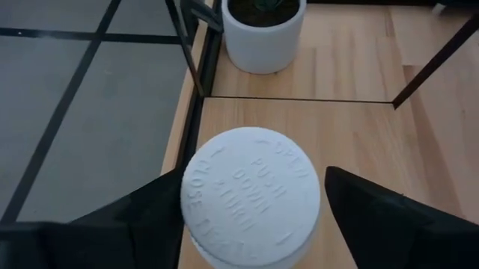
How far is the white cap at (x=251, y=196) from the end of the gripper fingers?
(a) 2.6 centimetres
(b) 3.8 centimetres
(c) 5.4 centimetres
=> (a)
